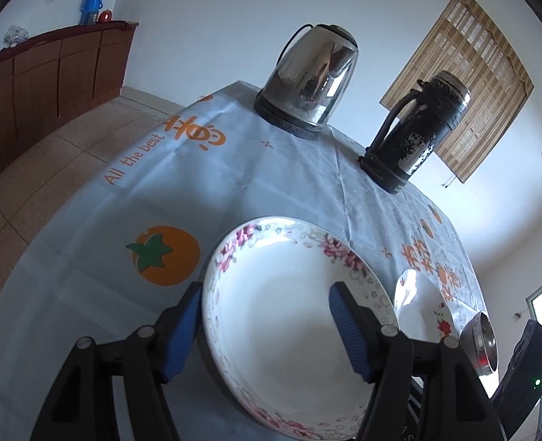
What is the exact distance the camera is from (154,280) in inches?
5.67

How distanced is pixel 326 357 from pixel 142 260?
0.157 meters

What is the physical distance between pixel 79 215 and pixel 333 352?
9.21 inches

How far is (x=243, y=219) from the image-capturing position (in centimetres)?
22.2

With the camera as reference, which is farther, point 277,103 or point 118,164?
point 277,103

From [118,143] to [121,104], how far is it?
0.686 metres

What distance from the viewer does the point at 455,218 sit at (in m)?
1.883

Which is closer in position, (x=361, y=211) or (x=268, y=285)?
(x=268, y=285)

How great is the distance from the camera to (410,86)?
4.240 feet

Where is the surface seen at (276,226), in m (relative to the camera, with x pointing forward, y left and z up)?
(0.181, -0.004, -0.005)

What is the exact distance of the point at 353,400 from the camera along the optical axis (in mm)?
115

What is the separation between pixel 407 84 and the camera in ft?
4.241

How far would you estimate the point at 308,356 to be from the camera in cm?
14.6

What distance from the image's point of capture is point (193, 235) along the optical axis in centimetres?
18.4

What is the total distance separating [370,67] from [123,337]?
6.086 ft

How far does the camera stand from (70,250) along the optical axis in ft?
0.392

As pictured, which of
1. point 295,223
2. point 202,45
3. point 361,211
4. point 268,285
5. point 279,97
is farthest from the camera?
point 202,45

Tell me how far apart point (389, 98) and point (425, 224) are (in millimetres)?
1398

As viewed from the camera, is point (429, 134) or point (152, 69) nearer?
point (429, 134)

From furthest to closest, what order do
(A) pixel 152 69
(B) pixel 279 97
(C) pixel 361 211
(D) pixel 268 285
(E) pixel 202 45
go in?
(A) pixel 152 69 > (E) pixel 202 45 > (B) pixel 279 97 > (C) pixel 361 211 > (D) pixel 268 285

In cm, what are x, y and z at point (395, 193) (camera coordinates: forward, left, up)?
(50.1, -30.5, 6.7)

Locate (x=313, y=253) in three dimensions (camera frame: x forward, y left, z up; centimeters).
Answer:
(19.7, -3.8, -2.8)

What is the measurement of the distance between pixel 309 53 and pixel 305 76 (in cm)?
4.8
